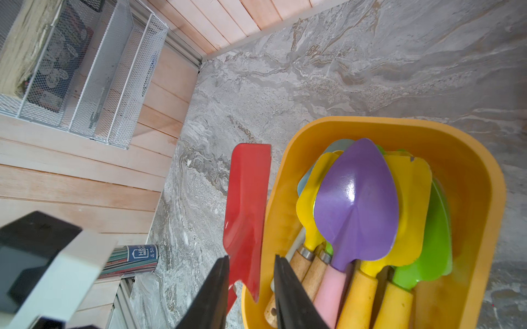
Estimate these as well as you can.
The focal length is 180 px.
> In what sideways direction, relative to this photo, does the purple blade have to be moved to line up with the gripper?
left
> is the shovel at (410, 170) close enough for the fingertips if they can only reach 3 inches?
no
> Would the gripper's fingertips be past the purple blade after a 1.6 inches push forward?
no
